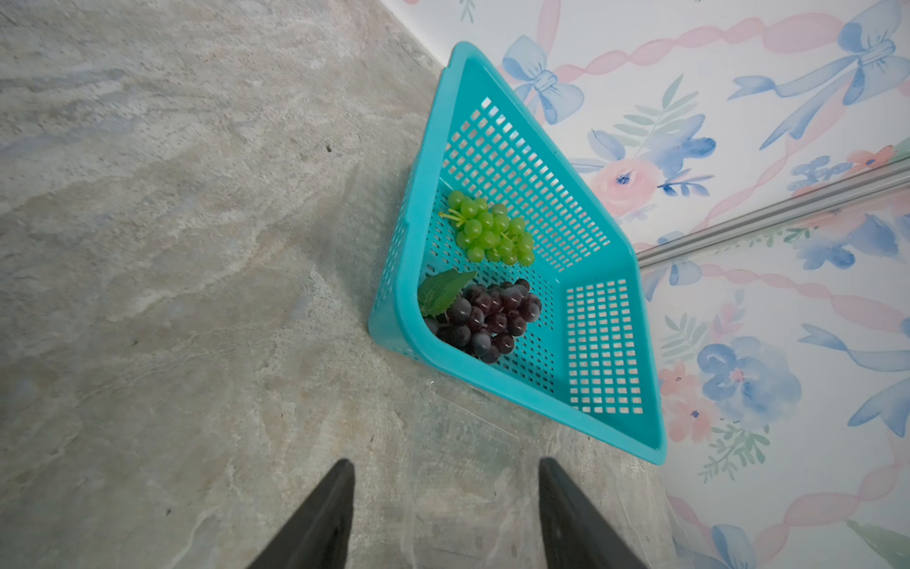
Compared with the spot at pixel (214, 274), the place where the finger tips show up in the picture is lower.
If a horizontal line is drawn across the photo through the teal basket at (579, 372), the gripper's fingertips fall below it.
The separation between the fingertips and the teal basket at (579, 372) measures 14 inches.
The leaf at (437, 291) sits 10 inches from the camera.
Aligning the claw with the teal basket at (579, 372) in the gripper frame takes 7 inches right and 7 inches down.
